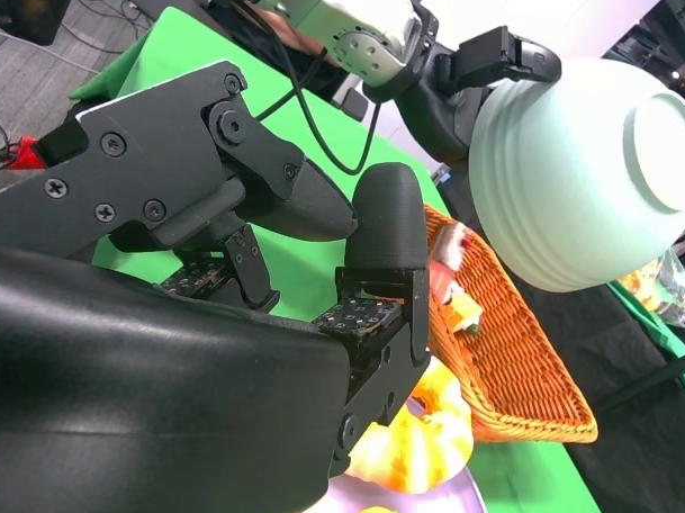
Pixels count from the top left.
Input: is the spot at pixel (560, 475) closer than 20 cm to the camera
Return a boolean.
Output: False
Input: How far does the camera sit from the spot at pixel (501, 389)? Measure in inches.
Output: Approx. 18.6 in
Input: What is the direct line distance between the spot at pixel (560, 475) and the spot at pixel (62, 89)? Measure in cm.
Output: Approx. 188.3 cm
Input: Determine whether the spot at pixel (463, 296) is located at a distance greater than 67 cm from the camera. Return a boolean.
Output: False
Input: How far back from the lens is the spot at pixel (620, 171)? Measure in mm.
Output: Approx. 297 mm
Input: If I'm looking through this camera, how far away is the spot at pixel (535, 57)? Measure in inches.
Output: Approx. 12.4 in
